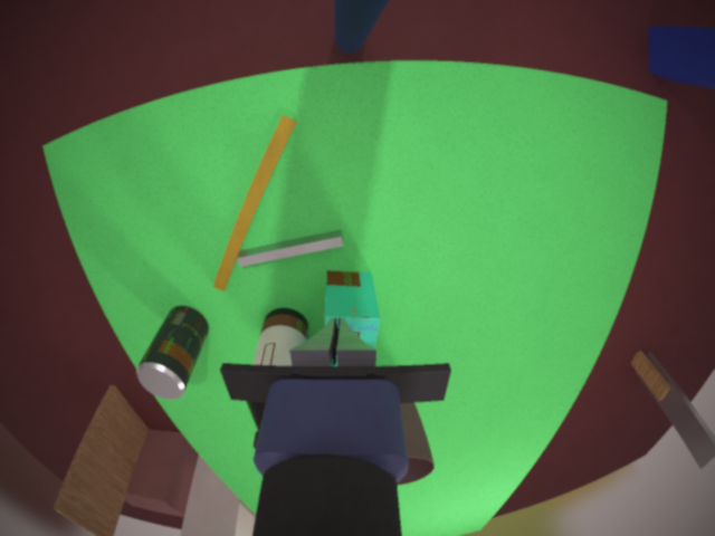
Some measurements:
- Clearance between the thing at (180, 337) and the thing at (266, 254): 11.3 centimeters
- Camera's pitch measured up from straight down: 30 degrees
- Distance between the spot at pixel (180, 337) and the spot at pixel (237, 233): 15.1 centimeters
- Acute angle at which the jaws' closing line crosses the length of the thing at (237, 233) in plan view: 61 degrees
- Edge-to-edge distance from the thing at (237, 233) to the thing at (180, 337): 5.2 centimeters
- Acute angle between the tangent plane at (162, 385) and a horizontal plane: 0 degrees
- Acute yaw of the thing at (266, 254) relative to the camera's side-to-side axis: 10 degrees
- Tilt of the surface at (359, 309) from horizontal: 90 degrees
